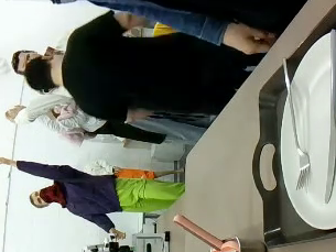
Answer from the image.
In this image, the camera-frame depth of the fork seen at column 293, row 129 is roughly 0.6 metres.
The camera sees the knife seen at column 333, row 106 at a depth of 0.5 metres.
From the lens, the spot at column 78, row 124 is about 2.9 metres away.
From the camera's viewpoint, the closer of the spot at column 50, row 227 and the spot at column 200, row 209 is the spot at column 200, row 209.
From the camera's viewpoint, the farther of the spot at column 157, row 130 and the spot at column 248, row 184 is the spot at column 157, row 130.
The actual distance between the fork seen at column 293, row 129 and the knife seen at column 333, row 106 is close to 0.1 metres.
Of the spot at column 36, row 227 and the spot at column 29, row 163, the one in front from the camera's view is the spot at column 29, row 163.
